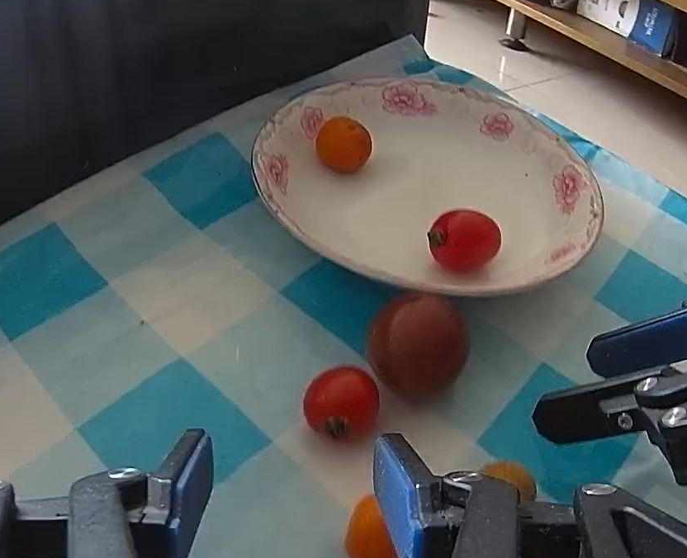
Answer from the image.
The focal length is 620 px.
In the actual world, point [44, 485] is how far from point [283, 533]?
9.1 centimeters

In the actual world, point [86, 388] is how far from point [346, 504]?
11.5 centimeters

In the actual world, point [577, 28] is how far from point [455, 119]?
97.2 centimeters

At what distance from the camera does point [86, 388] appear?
23.4 centimeters

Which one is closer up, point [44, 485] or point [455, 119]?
point [44, 485]

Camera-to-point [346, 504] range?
21.3 centimeters

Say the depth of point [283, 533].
20.2 centimeters

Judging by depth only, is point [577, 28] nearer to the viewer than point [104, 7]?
no

